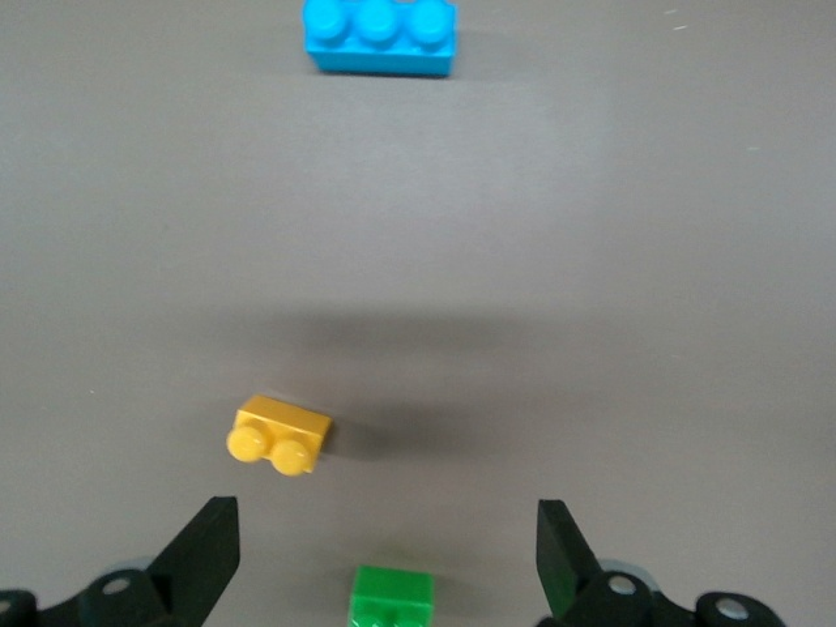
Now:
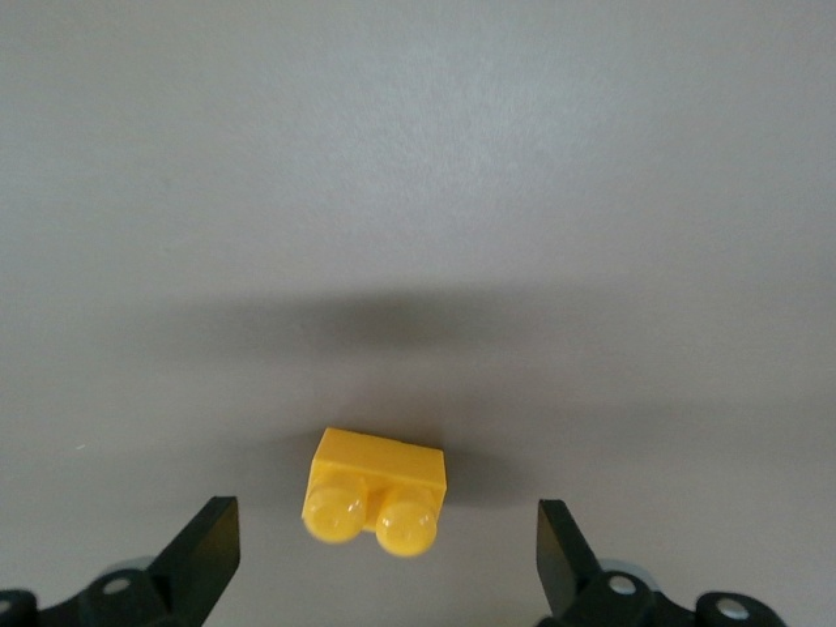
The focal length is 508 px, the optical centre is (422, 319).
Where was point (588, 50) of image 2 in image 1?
[437, 171]
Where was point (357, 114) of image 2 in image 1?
[289, 198]
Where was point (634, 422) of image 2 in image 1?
[458, 411]
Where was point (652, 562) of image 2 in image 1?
[468, 508]
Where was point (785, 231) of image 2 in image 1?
[561, 296]
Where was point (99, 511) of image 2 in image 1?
[101, 436]
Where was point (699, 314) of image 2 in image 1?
[503, 343]
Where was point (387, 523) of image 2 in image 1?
[278, 452]
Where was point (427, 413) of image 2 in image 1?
[321, 391]
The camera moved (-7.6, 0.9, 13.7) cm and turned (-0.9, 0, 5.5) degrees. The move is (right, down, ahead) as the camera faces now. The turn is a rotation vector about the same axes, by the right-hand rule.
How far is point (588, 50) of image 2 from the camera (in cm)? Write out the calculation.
In image 1: (437, 171)
Lens distortion: small
With the camera's turn undone = (437, 171) rotated by (0.9, 0, -5.5) degrees = (422, 162)
Disparity in x = 422 − 588 = -166 px
Pixels from centre = 422 − 422 = 0 px
Depth = (focal length × move right − pixels from centre × move ahead) ÷ disparity = (508 × (-7.6) − 0 × 13.7) ÷ (-166) = (-3860.8 − 0) ÷ (-166) = -3860.8 ÷ (-166) = 23.3 cm
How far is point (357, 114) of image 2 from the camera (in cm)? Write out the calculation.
In image 1: (289, 198)
Lens distortion: small
With the camera's turn undone = (289, 198) rotated by (0.9, 0, -5.5) degrees = (277, 203)
Disparity in y = 203 − 114 = 89 px
Pixels from centre = 203 − 319 = -116 px
Depth = (focal length × move down − pixels from centre × move ahead) ÷ disparity = (508 × 0.9 − (-116) × 13.7) ÷ 89 = (457.2 − (-1589.2)) ÷ 89 = 2046.4 ÷ 89 = 23.0 cm
